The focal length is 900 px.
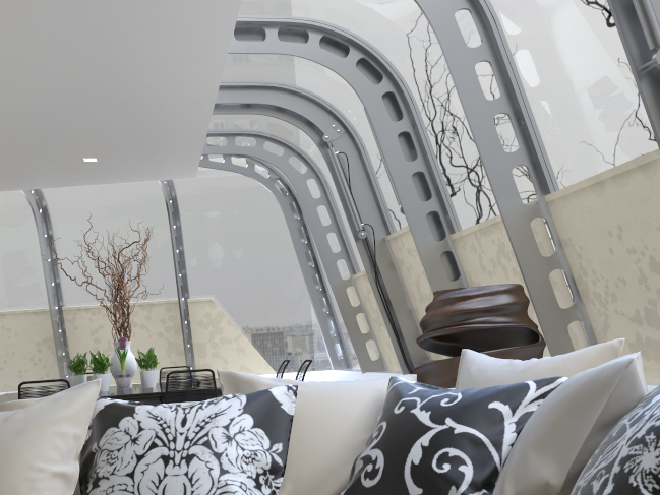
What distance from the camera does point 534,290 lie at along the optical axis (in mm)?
4770

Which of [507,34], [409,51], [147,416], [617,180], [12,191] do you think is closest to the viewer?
[147,416]

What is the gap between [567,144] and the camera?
4528 mm

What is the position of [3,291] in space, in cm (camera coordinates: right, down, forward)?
(-400, 54, 1119)

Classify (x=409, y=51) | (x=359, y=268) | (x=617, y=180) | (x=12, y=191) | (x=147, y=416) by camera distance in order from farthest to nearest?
1. (x=12, y=191)
2. (x=359, y=268)
3. (x=409, y=51)
4. (x=617, y=180)
5. (x=147, y=416)

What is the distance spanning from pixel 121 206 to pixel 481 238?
20.4ft

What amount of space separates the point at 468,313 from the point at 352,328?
18.0ft

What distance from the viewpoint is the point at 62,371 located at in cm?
1110

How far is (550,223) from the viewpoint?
4.83 metres

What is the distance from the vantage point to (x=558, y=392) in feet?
5.91

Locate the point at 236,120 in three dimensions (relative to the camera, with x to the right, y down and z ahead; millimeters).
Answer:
(-897, -1217, 8801)

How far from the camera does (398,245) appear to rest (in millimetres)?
7487

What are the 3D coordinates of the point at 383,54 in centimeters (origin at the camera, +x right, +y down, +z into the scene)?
(37, -132, 628)

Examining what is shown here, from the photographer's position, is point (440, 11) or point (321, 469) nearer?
point (321, 469)

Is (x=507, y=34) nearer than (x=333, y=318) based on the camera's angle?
Yes

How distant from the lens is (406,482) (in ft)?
6.82

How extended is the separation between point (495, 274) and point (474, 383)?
10.8 feet

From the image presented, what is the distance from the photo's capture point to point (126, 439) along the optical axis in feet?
7.41

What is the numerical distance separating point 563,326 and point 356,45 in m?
2.64

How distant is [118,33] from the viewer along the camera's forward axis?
210 inches

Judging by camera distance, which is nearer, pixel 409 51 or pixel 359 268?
pixel 409 51

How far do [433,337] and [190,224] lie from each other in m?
7.17

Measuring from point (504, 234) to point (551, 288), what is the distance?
2.32 ft
